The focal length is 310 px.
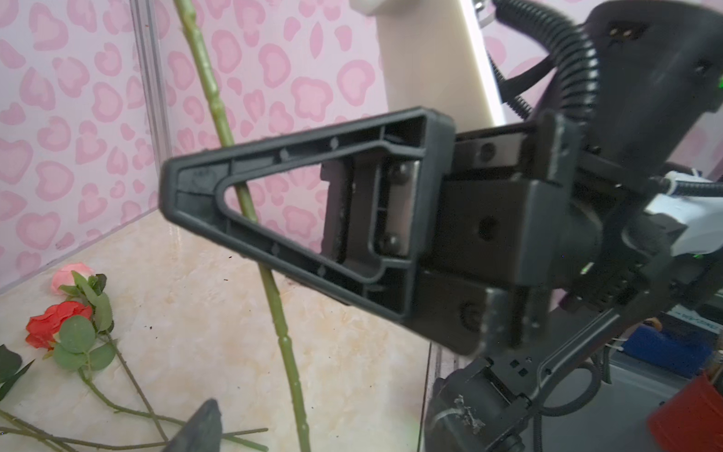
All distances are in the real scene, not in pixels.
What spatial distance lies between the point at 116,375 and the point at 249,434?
0.21 m

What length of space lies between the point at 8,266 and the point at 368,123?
0.74 meters

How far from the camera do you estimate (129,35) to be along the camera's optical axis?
592 mm

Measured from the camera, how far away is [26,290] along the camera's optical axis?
1.500 feet

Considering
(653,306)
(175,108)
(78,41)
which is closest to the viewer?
(653,306)

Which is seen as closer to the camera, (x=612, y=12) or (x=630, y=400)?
(x=612, y=12)

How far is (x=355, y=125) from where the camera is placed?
9.2 centimetres

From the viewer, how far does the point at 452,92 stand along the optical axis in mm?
122

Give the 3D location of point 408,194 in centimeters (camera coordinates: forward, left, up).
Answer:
(10.1, -1.4, 0.9)

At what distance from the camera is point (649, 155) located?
0.475 feet

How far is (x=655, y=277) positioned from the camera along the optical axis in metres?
0.18

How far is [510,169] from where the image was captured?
100 millimetres

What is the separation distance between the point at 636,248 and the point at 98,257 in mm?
776

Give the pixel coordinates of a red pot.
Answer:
(710, 422)

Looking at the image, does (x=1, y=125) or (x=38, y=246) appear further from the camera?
(x=38, y=246)

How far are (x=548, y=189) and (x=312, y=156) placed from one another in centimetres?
6.6

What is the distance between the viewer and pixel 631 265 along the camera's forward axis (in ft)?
0.59

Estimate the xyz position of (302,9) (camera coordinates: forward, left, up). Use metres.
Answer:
(0.551, 0.109, 0.357)
